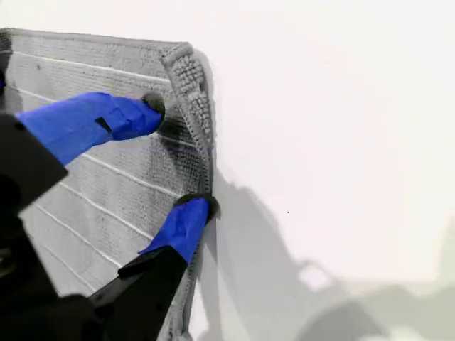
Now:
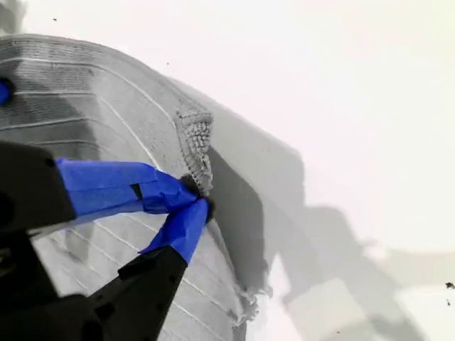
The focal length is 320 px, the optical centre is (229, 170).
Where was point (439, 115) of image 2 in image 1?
out of view
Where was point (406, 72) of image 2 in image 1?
out of view
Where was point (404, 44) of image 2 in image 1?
out of view
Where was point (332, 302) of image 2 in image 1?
out of view
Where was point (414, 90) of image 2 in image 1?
out of view
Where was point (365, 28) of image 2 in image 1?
out of view
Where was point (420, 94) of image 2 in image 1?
out of view
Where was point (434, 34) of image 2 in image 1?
out of view
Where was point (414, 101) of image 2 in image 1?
out of view
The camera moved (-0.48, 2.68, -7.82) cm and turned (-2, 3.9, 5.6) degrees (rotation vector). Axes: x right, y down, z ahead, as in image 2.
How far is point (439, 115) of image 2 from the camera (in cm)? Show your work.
In image 1: out of view, so can't triangulate
Depth ≈ 13.8 cm
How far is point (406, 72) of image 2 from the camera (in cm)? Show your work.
In image 1: out of view, so can't triangulate
Depth ≈ 14.3 cm
